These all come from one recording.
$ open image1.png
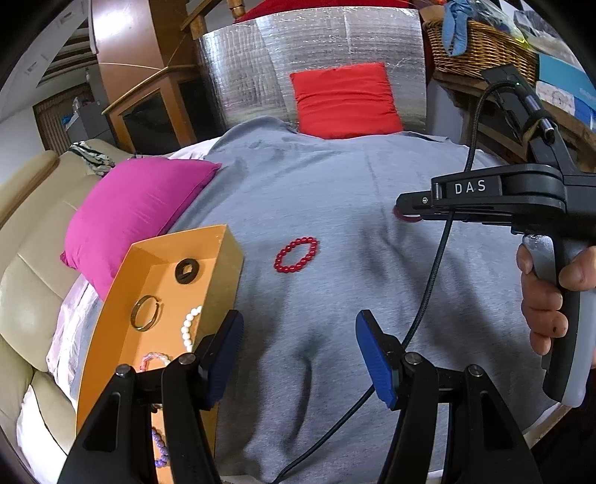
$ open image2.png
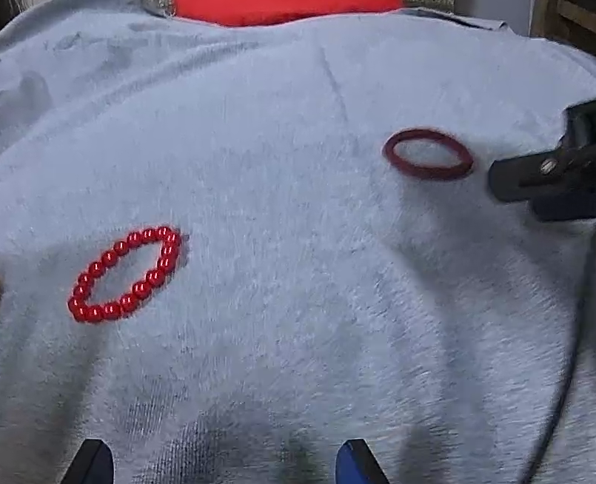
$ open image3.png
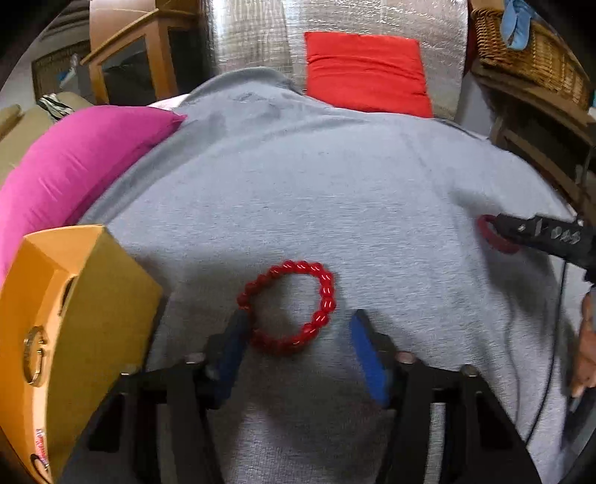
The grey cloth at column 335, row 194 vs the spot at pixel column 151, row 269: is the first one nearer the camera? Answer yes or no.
no
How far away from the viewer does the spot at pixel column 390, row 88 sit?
Estimated at 0.495 m.
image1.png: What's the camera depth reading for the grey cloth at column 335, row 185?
0.427 m, roughly.
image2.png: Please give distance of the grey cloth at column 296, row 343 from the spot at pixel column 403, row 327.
About 0.045 m, straight-line.
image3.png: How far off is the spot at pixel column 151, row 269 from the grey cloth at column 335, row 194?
My estimate is 0.166 m.
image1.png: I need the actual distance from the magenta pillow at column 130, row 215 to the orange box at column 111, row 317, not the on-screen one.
About 0.198 m.
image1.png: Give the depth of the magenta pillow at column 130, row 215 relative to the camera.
Approximately 0.348 m.
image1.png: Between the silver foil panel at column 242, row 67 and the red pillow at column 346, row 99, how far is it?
Estimated: 0.490 m.
